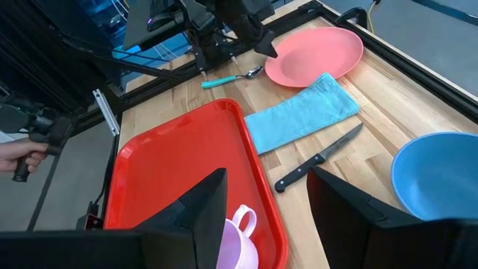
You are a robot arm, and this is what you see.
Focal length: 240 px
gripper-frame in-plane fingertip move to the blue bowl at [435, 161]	272 millimeters to the right, 105 millimeters down.
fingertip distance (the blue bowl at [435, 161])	366 millimeters.
